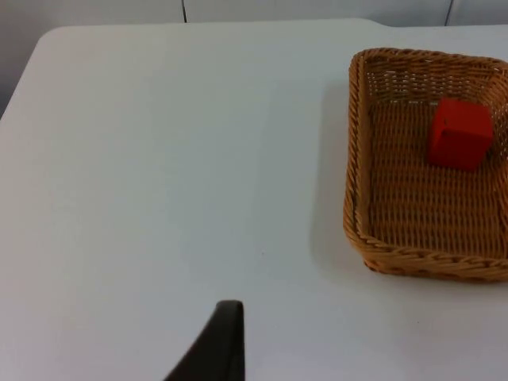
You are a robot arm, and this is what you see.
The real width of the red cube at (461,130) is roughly 2.4 in.
